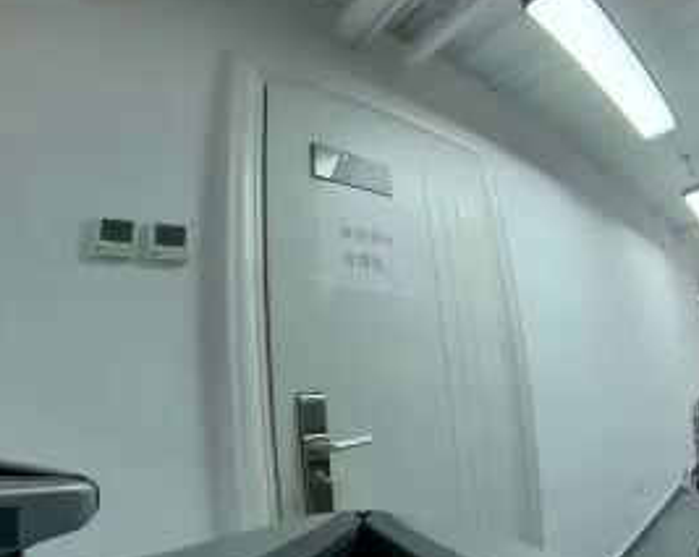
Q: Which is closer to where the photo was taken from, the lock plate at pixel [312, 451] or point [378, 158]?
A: lock plate at pixel [312, 451]
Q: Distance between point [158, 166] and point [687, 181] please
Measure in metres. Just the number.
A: 3.442
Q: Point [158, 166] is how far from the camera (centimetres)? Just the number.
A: 85.3
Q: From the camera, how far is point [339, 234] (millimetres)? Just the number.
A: 1057
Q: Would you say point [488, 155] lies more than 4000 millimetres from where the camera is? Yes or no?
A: no
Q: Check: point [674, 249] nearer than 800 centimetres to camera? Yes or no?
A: yes
